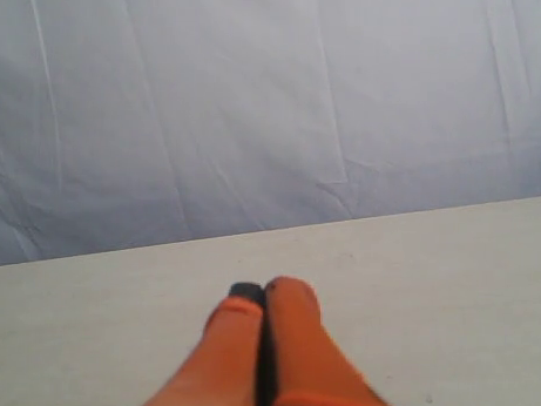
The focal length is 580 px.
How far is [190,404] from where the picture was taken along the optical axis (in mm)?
74

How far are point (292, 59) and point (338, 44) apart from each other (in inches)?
2.43

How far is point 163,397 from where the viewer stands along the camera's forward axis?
0.250 ft

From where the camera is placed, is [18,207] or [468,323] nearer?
[468,323]

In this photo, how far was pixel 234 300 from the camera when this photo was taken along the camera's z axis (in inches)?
4.12

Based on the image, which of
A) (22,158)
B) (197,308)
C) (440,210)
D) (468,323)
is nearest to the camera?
(468,323)

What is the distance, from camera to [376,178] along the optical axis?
0.801 metres

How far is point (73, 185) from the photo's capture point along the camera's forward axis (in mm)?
855

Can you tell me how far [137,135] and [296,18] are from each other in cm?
27.5

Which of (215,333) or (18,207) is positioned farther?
(18,207)

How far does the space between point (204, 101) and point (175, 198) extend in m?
0.156

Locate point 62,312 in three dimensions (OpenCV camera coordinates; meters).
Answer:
(-0.225, 0.118, 0.638)

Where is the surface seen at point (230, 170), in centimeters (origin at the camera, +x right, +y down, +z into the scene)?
(-5.7, -4.6, 81.9)

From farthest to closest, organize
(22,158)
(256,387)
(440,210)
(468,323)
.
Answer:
1. (22,158)
2. (440,210)
3. (468,323)
4. (256,387)

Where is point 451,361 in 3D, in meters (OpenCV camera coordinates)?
(0.139, 0.122, 0.458)

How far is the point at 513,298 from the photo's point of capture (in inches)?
20.45

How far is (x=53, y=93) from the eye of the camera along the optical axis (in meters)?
0.800

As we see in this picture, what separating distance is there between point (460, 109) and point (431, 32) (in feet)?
0.358

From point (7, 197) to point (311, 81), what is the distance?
19.25 inches

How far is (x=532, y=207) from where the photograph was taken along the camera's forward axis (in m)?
0.673

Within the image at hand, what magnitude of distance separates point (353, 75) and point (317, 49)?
0.058m

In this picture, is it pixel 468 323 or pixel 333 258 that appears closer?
pixel 468 323

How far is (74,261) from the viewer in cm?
75.8
